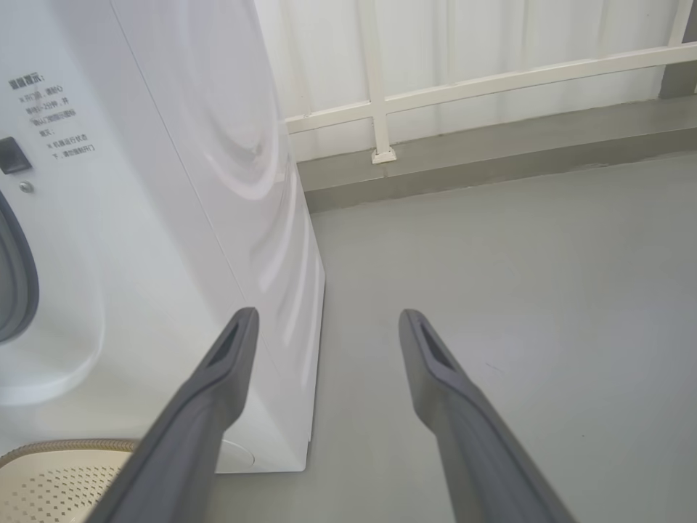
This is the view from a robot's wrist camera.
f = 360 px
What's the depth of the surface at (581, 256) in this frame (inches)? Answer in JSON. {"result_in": 27.9}
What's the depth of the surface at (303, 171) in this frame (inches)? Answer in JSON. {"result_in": 47.2}
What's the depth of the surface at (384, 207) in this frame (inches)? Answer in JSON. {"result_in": 41.6}
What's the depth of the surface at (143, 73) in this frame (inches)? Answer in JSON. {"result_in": 8.6}
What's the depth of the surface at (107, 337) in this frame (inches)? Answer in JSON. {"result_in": 11.1}
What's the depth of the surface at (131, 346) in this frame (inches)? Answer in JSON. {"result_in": 11.3}
